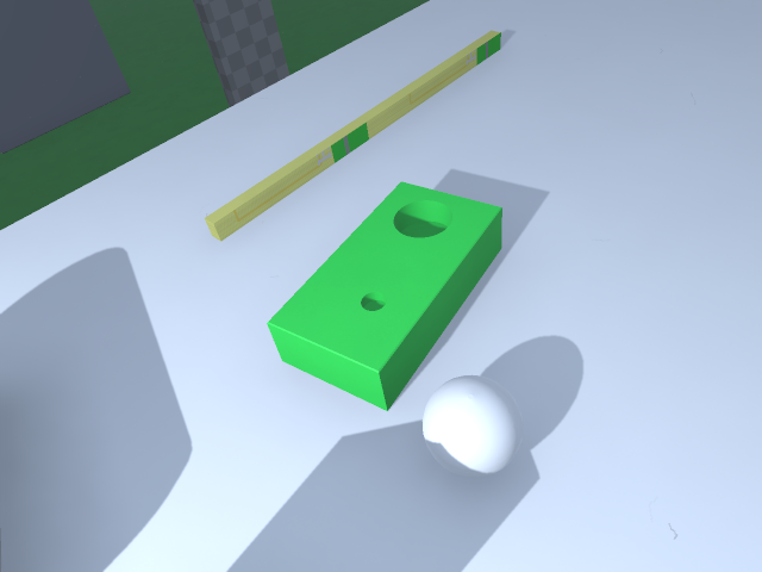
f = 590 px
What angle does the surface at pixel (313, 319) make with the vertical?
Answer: About 90 degrees
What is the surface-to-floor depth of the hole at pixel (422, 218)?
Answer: About 13 mm
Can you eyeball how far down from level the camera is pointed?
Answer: About 44 degrees
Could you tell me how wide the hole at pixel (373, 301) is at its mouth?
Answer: About 10 mm
